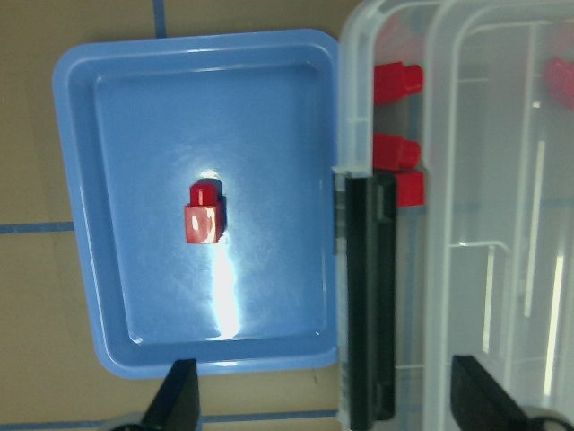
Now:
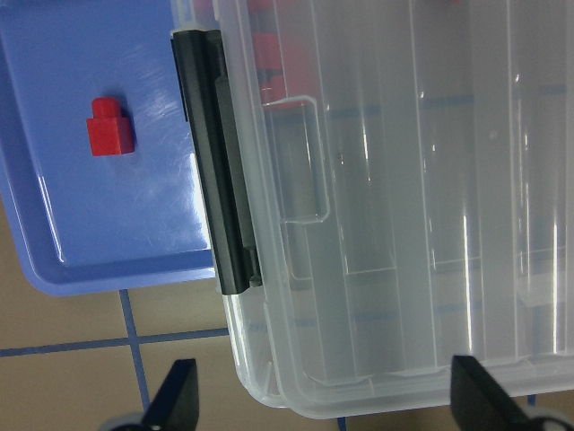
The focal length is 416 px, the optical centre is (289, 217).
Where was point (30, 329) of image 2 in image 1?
[91, 404]
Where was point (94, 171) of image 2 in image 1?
[178, 252]
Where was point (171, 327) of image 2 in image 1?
[239, 409]
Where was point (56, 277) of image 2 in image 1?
[129, 360]
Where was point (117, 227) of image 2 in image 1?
[196, 308]
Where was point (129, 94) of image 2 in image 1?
[224, 178]
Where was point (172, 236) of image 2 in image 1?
[251, 320]
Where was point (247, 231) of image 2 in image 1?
[389, 373]
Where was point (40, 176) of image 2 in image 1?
[120, 253]
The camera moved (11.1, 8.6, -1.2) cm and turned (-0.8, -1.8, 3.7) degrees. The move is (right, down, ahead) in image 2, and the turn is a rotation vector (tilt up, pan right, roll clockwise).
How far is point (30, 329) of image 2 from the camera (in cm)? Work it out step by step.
Same point in image 1: (91, 404)
Lens distortion: small
Without the rotation = (91, 404) rotated by (0.8, 1.8, -3.7) degrees = (120, 406)
Shift in x = 120 - 30 = 90 px
Pixels from centre = 120 - 289 = -169 px
Depth = (focal length · move right - pixels from centre · move ahead) / shift = (416 · 11.1 - (-169) · (-1.2)) / 90 = (4617.6 - 202.8) / 90 = 4414.8 / 90 = 49.1 cm
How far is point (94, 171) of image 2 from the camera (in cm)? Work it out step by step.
Same point in image 1: (178, 252)
Lens distortion: small
Without the rotation = (178, 252) rotated by (0.8, 1.8, -3.7) degrees = (194, 253)
Shift in x = 194 - 94 = 100 px
Pixels from centre = 194 - 289 = -95 px
Depth = (focal length · move right - pixels from centre · move ahead) / shift = (416 · 11.1 - (-95) · (-1.2)) / 100 = (4617.6 - 114) / 100 = 4503.6 / 100 = 45.0 cm
